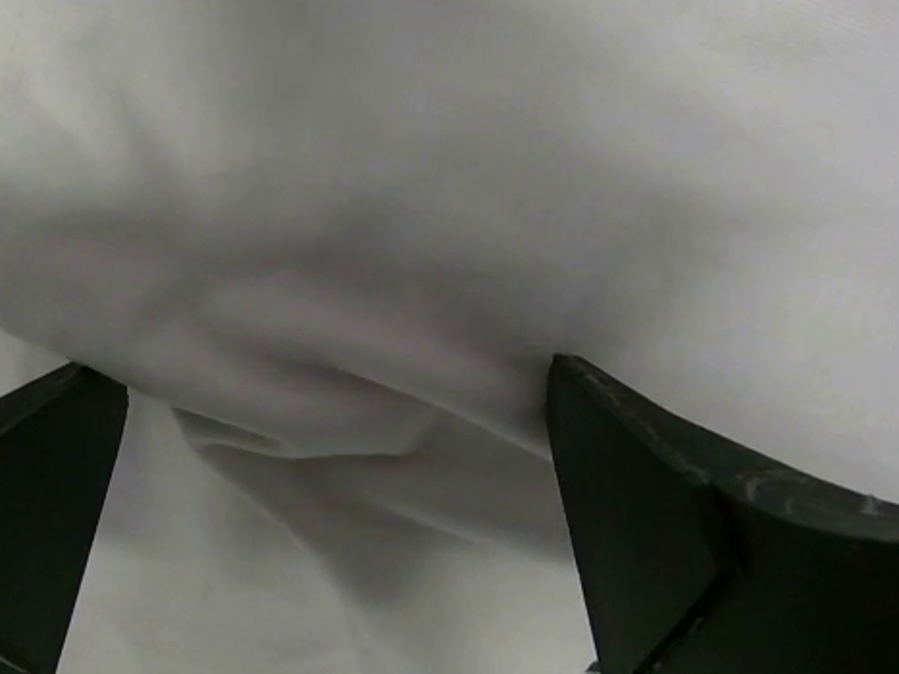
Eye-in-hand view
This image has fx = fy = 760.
> How much more forward travel do the fingers need to be level with the white tee @ 303,124, in centimeters? Just the number.
2.6
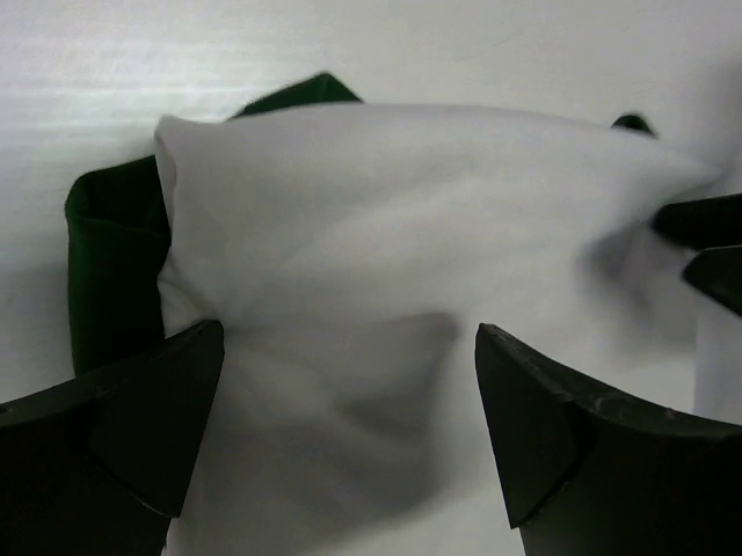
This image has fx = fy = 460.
> How much more forward travel do the fingers need to be level with the green cloth @ 114,207, in centimeters? Just the number.
1.4
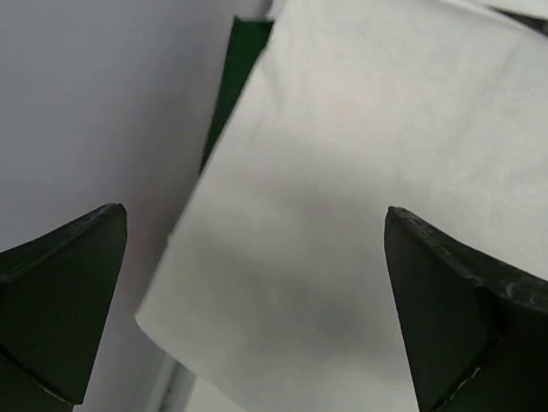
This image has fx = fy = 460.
> How much more forward travel do the fingers need to be level with the green cloth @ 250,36, in centimeters? Just the number.
16.2
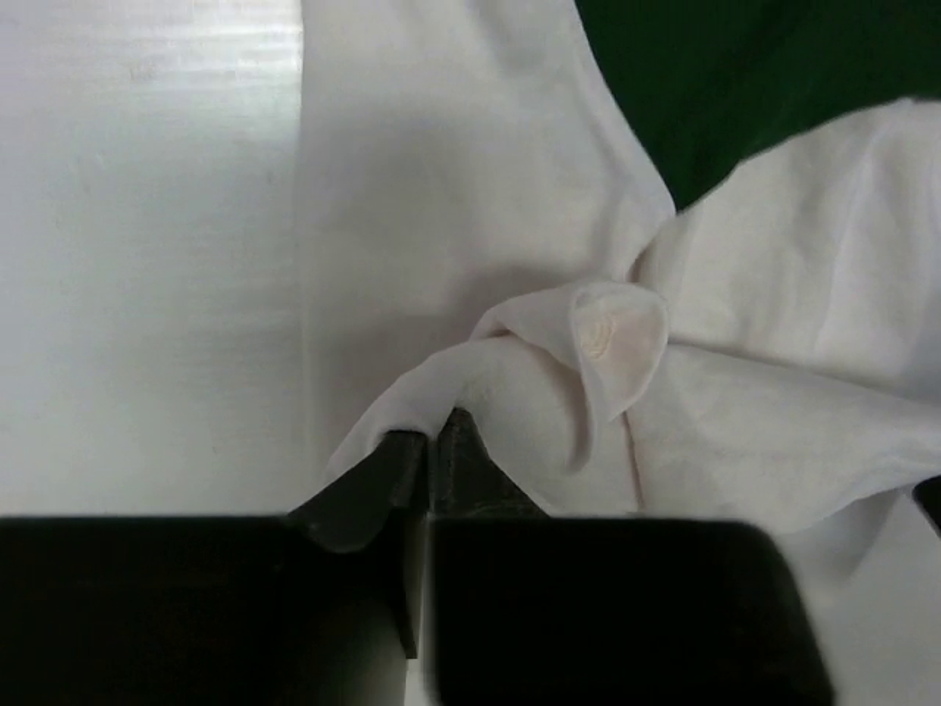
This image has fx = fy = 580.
> How much more forward travel do the fingers need to be level with the green cloth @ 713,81, in centimeters? Just the number.
8.9
